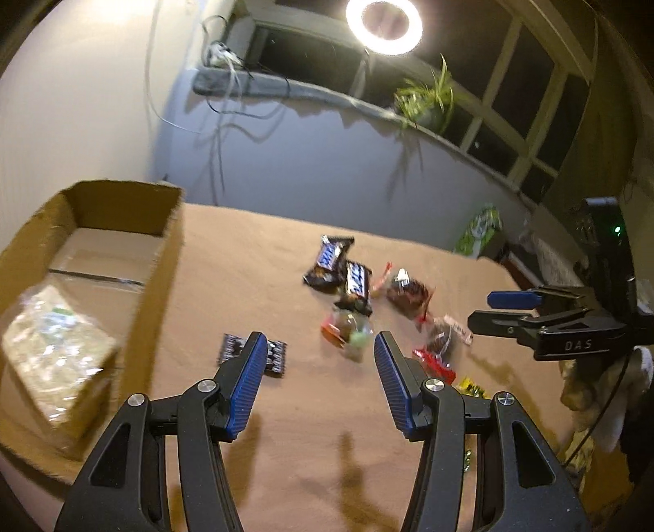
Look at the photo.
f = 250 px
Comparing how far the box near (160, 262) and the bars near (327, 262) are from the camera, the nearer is the box.
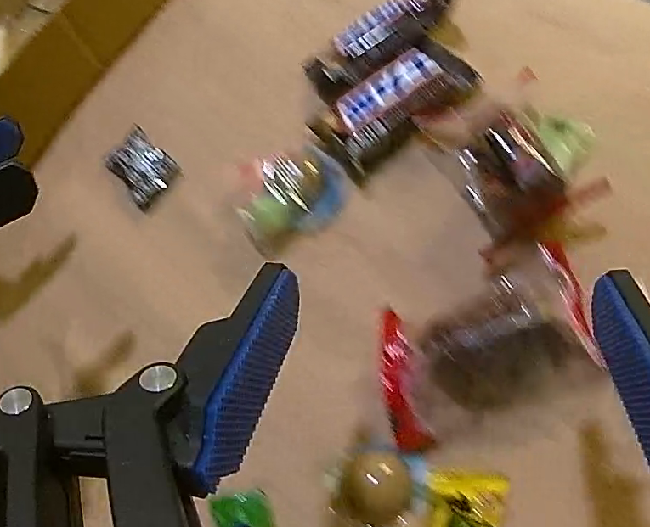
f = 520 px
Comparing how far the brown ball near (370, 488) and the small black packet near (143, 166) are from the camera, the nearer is the brown ball.
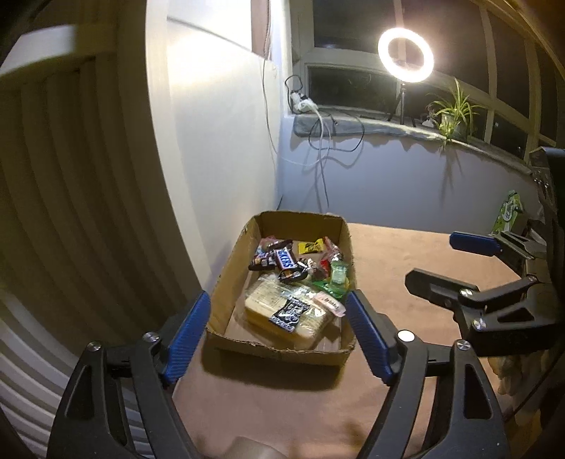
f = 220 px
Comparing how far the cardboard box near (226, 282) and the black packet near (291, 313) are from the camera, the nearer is the black packet.
